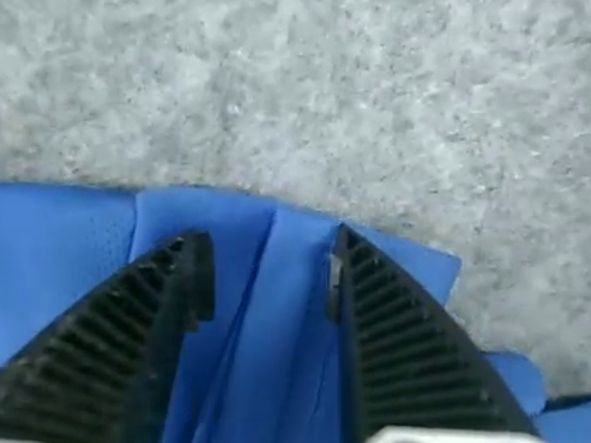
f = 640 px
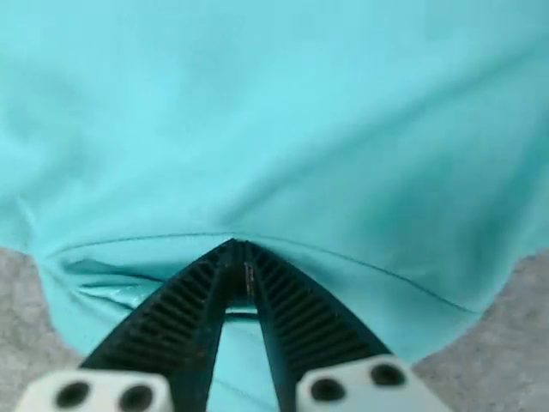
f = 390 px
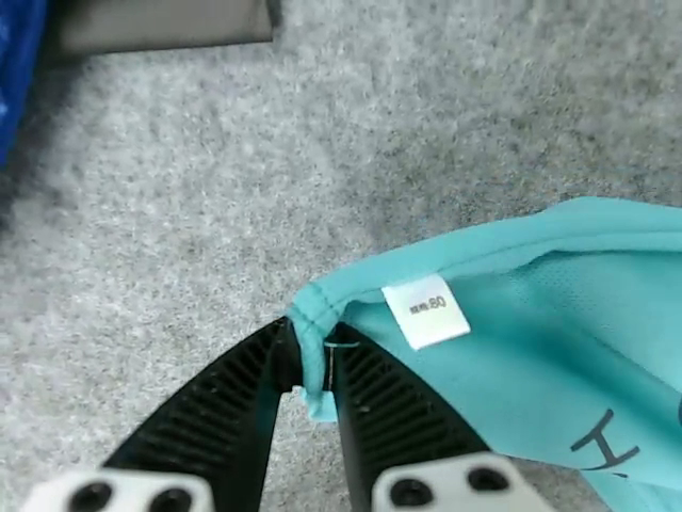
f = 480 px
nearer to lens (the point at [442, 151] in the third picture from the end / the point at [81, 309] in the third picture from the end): the point at [81, 309] in the third picture from the end
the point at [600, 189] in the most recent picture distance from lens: 16.0 centimetres
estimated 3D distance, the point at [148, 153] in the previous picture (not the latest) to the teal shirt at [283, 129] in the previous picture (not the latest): 4.3 centimetres
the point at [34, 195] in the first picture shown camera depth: 11.9 centimetres
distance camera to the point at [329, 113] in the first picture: 12.4 centimetres
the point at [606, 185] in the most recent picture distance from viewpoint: 16.0 centimetres
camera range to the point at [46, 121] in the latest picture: 15.4 centimetres
